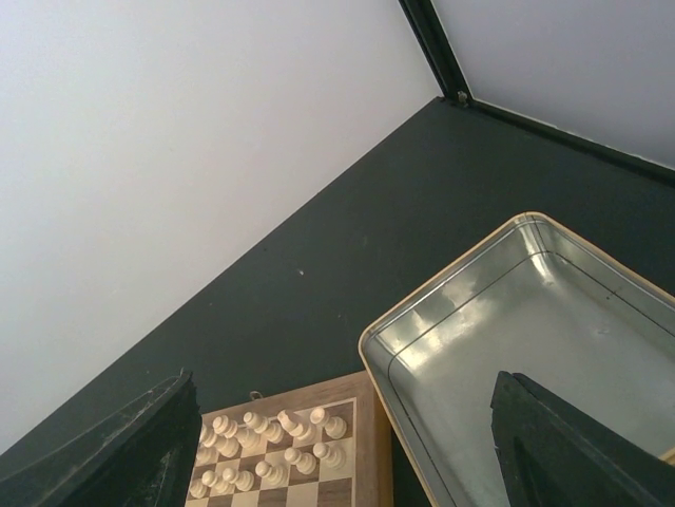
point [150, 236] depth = 64.2 centimeters
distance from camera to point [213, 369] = 53.1 centimeters
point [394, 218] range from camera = 51.2 centimeters
